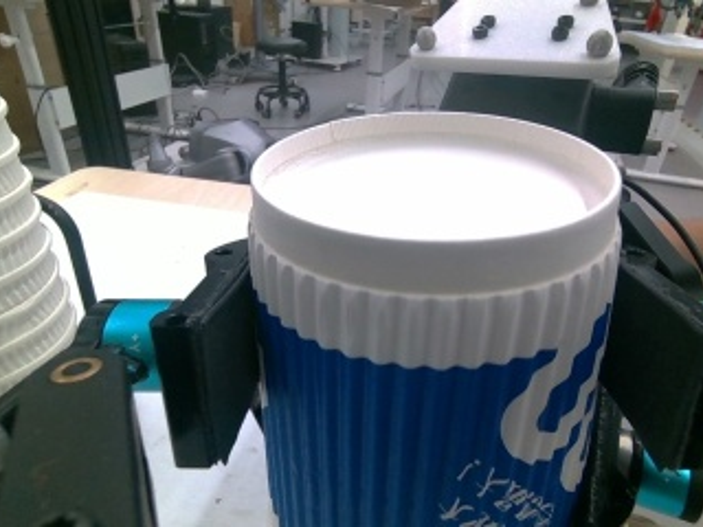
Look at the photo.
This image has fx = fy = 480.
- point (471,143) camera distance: 97 mm.
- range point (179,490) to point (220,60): 4343 mm.
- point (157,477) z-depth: 252 mm.
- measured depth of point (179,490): 246 mm.
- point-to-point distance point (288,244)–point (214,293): 19 mm.
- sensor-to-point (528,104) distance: 125 mm.
